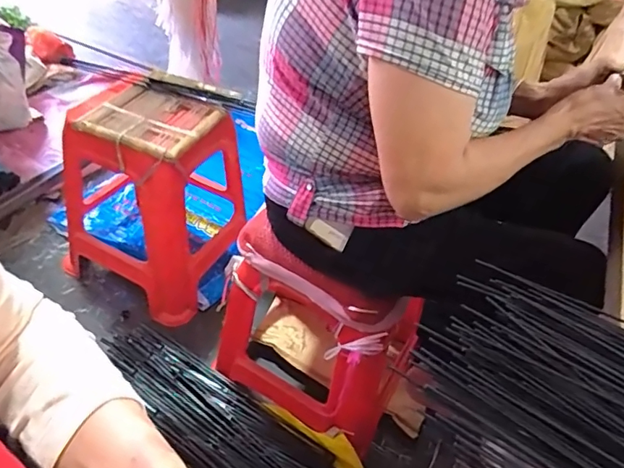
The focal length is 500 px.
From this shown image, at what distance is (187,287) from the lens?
118.2 cm

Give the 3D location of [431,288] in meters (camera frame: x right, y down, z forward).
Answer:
(0.175, 0.080, 0.734)

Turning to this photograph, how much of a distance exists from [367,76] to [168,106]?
2.241 feet

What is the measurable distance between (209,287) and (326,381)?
38.6cm

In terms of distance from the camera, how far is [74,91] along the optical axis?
191.7 centimetres

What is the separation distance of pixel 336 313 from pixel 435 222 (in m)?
0.22

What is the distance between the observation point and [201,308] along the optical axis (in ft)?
4.21

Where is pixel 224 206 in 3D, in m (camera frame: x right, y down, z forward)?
(-0.266, -0.085, 1.534)

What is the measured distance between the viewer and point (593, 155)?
2.831ft

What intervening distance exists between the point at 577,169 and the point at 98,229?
1.20 metres

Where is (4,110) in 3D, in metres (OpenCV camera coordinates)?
(-0.814, -0.327, 1.331)

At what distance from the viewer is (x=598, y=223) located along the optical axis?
2.811 ft

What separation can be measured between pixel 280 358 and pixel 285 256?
447 millimetres

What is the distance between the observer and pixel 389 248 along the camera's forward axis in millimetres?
755

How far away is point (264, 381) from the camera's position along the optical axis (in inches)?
40.49

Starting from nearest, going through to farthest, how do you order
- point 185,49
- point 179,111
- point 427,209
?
point 427,209
point 179,111
point 185,49

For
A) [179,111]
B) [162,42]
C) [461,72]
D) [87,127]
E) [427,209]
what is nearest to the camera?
[461,72]

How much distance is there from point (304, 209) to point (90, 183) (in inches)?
43.39

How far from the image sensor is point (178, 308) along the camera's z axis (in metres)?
1.24

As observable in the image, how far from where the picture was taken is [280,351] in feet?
3.93

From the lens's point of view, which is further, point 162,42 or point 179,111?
point 162,42

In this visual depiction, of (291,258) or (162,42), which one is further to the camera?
(162,42)

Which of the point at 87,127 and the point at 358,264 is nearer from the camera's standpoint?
the point at 358,264
